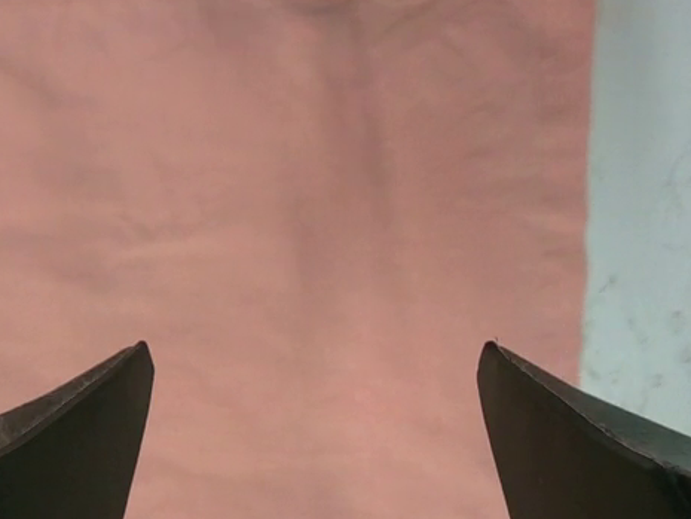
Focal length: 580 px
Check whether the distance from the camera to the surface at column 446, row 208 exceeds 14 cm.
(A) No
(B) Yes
B
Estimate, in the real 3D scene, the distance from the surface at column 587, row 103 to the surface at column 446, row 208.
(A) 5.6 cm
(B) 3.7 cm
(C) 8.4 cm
C
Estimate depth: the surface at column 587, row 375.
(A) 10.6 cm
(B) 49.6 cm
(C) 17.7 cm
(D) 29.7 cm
D
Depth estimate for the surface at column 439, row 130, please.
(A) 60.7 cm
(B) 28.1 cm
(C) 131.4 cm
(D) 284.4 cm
B
